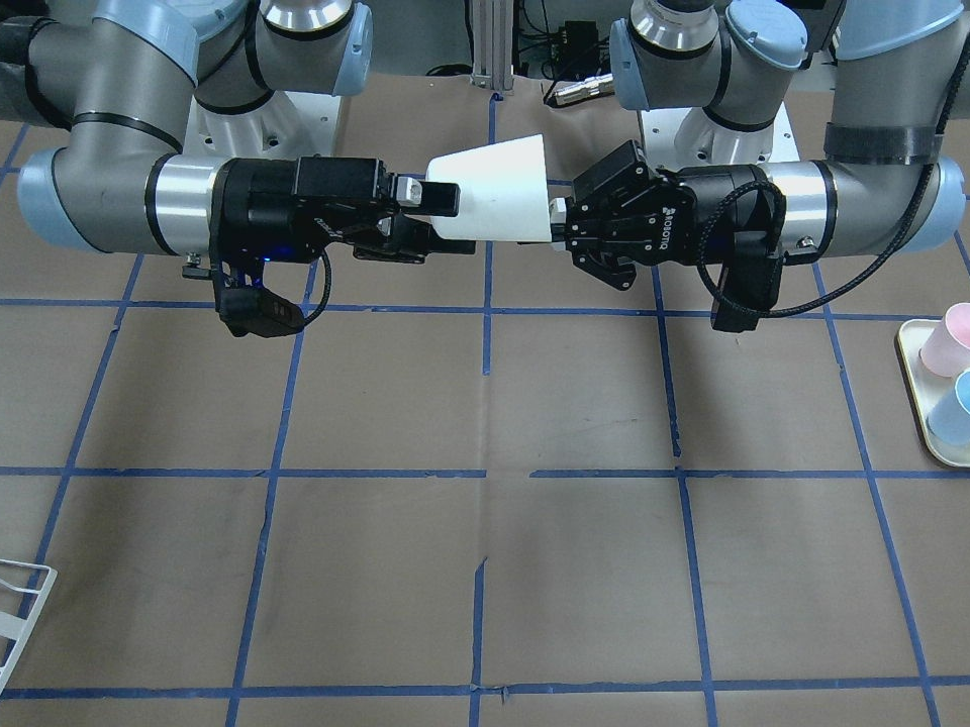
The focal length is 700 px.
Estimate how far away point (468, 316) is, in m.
0.960
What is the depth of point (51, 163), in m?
0.507
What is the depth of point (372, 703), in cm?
72.0
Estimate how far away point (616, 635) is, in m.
0.768
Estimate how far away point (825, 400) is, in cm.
92.3
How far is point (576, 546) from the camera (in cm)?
80.9
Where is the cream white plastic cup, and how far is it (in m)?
(504, 197), 0.481 m
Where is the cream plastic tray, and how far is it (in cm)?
(924, 386), 93.9 cm
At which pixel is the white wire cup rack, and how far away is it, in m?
(30, 604), 0.746 m
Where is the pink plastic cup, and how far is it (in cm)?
(967, 332), 93.4 cm
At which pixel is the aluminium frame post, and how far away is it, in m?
(491, 20), 1.092 m
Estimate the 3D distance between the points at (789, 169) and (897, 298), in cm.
58.7
